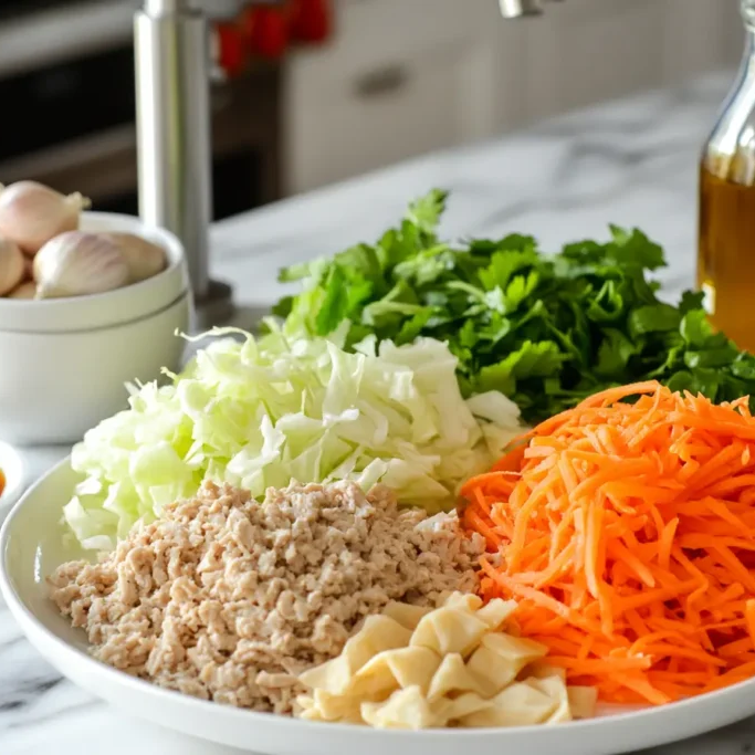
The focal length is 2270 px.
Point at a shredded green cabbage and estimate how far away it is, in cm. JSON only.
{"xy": [289, 427], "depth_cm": 81.7}
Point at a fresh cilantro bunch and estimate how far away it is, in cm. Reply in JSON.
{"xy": [559, 325], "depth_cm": 89.3}
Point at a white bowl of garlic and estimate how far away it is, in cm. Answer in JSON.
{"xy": [50, 313], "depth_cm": 87.5}
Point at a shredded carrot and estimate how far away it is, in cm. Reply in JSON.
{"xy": [671, 543], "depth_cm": 74.2}
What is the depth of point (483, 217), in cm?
115.5
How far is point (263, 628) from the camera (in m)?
0.721
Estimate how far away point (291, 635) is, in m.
0.719
